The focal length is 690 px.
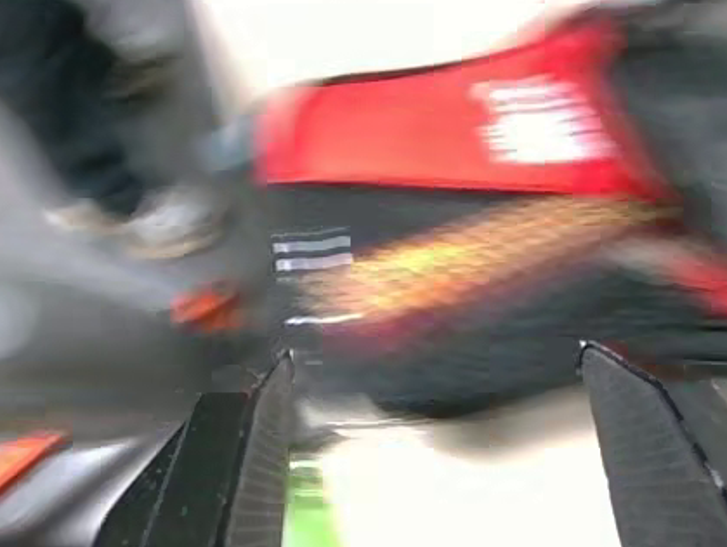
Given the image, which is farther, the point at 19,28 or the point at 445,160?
the point at 19,28

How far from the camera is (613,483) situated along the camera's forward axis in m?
0.10

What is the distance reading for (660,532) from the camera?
76 mm

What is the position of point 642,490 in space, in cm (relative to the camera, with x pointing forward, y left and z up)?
(8.2, -3.4, -2.7)

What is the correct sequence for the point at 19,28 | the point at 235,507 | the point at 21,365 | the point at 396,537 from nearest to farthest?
the point at 235,507 < the point at 396,537 < the point at 21,365 < the point at 19,28

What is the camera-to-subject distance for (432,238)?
19.4cm

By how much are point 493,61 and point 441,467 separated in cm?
13.2

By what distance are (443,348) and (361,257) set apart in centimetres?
3.6

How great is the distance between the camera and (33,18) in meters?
0.88

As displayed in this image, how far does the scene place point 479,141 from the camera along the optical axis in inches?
8.28

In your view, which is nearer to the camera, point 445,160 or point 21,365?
point 445,160

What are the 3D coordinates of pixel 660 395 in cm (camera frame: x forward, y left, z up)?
(7.8, -3.5, -1.4)

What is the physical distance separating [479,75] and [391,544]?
0.482 ft

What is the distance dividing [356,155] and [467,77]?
0.05m

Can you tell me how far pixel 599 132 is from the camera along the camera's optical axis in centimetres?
20.8

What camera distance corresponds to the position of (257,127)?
22.4 cm

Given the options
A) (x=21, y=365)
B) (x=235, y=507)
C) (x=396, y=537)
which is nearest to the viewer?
(x=235, y=507)

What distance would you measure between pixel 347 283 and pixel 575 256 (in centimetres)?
6.2

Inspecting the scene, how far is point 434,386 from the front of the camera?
173mm

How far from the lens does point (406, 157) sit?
21.0 centimetres

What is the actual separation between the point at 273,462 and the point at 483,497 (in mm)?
101

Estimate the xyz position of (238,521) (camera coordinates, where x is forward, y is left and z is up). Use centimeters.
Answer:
(6.7, 1.2, -2.5)
